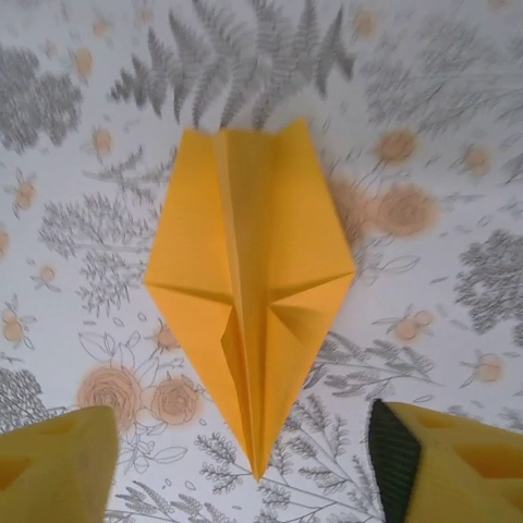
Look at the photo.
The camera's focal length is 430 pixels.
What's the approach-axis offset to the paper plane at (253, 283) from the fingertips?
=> 13.7 centimetres
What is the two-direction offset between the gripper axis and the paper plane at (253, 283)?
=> 0.7 centimetres right; 3.8 centimetres down
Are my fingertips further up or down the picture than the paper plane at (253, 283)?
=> down
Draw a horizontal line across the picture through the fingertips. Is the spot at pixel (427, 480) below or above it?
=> below
